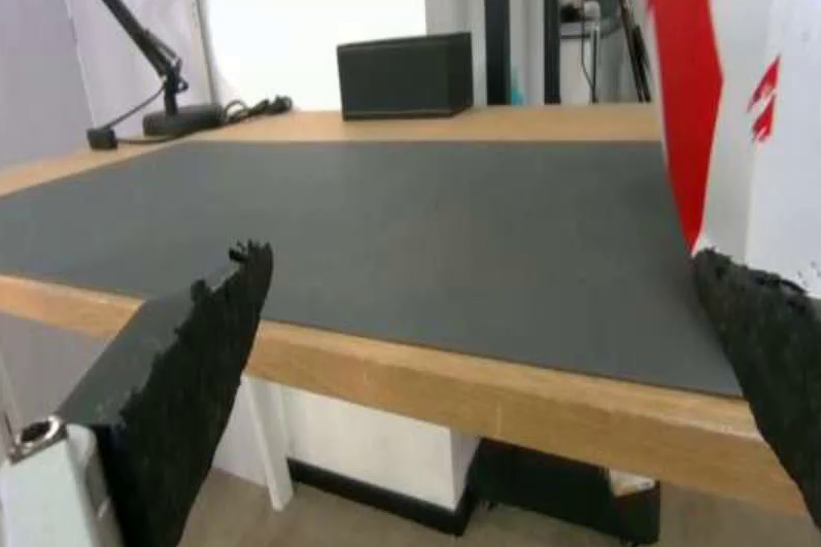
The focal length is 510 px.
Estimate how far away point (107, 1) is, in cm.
94.4
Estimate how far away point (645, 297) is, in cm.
28.7
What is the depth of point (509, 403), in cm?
23.9
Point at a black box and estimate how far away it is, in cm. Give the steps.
Pixel: (405, 77)
Endpoints: (340, 84), (472, 72)
Size in the image = √((472 − 340)² + (84 − 72)²) = 133 px
Physical size ≈ 22.4 cm
Depth = focal length × physical size ÷ size in the image = 510 × 22.4 ÷ 133 = 85.9 cm
